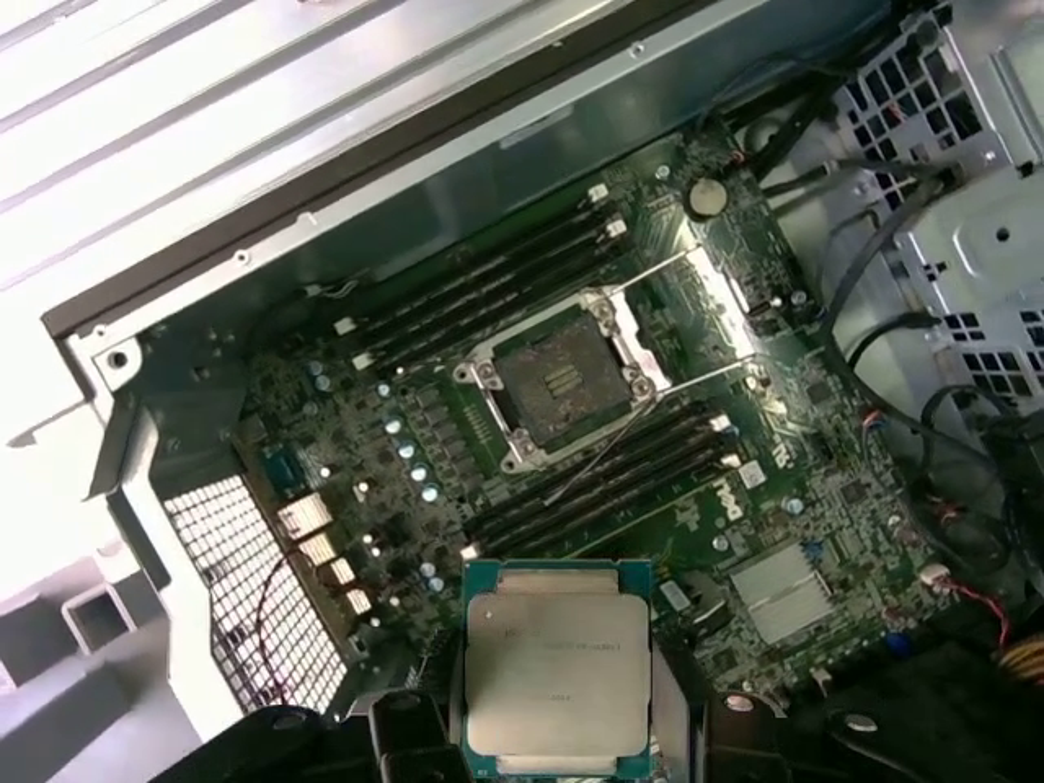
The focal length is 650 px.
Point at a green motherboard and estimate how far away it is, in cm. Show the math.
Location: (592, 382)
Opposite edges: (329, 598), (828, 367)
Size in pixels = sqrt((828 - 329)^2 + (598 - 367)^2) = 550 px
Physical size: about 29.6 cm
Depth = focal length * physical size / size in pixels = 650 * 29.6 / 550 = 35.0 cm
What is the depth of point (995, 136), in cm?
27.0
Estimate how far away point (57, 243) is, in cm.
20.5
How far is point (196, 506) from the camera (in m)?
0.27
